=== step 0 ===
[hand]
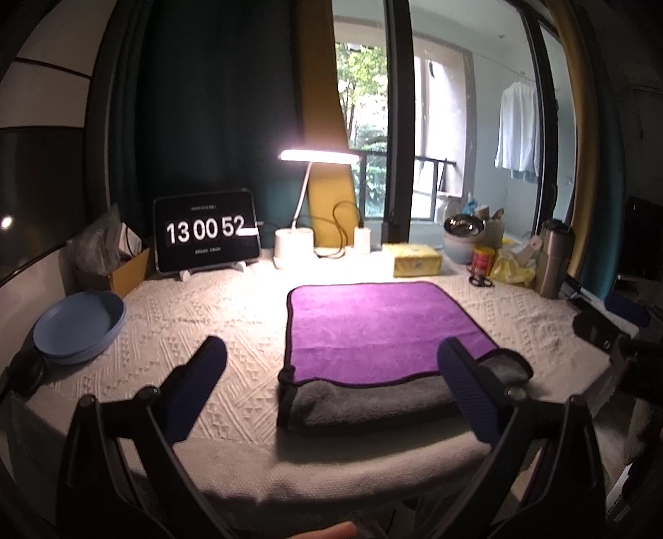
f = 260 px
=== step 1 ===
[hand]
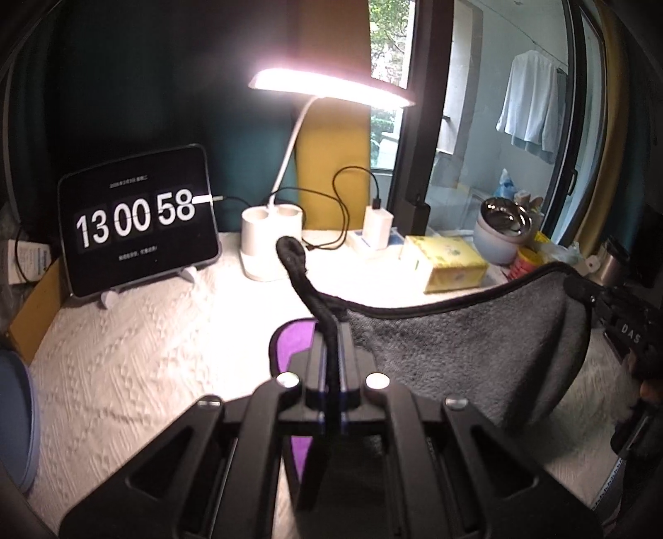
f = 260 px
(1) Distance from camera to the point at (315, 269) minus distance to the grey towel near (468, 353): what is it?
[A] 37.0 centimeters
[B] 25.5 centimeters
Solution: B
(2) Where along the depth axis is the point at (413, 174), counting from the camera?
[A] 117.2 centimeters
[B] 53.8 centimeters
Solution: B
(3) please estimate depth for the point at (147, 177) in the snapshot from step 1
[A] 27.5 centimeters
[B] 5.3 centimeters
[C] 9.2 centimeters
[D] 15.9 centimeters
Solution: A
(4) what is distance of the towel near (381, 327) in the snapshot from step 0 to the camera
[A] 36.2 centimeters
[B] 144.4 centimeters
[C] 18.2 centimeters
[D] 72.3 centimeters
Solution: A
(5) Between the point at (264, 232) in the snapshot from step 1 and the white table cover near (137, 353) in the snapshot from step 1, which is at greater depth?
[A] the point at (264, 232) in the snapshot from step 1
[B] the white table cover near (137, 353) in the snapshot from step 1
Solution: A
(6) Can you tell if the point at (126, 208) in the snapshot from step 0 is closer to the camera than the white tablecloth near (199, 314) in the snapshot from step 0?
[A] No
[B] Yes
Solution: A
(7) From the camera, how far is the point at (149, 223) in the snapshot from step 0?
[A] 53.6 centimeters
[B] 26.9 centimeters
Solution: A
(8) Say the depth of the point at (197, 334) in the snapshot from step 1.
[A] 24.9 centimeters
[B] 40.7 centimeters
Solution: A
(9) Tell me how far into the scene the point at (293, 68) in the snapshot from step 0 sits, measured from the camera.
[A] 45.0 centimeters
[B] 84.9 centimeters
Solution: A
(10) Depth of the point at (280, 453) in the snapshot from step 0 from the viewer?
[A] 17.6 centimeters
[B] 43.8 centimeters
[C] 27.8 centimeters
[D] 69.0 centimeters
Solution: A
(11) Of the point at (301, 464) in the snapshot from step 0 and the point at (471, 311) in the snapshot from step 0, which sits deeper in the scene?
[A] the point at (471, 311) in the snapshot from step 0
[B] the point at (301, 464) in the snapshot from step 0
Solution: A
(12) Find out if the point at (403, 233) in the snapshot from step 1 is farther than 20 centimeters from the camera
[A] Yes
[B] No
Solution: A
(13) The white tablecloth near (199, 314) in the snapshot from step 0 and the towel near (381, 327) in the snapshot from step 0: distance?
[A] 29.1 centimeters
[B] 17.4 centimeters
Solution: A
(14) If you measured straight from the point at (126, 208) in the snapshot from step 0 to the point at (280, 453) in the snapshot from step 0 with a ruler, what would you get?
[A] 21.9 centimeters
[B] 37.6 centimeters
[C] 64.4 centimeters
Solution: C
